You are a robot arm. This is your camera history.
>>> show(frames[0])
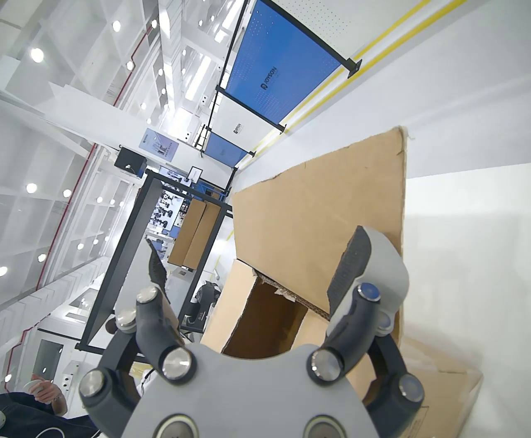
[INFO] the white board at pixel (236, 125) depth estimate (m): 2.7
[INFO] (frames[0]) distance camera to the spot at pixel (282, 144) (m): 2.3
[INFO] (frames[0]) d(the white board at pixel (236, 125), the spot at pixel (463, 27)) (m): 2.3
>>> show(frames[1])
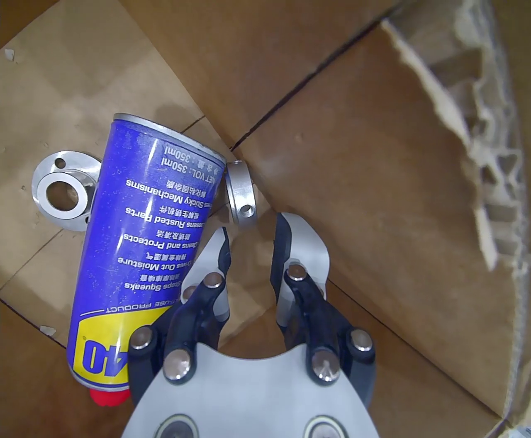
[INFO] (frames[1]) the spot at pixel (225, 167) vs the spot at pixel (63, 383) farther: spot at pixel (63, 383)
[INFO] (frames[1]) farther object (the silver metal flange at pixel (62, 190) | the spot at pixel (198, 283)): silver metal flange at pixel (62, 190)
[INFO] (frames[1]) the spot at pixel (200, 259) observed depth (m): 0.1
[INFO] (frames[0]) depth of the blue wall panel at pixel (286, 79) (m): 1.9
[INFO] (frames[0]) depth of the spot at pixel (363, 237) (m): 0.1
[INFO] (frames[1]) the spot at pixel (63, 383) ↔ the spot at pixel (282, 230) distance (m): 0.2
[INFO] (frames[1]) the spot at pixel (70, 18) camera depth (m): 0.1
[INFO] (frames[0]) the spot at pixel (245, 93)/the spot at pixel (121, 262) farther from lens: spot at pixel (245, 93)
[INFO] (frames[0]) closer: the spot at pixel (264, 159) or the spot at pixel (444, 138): spot at pixel (444, 138)
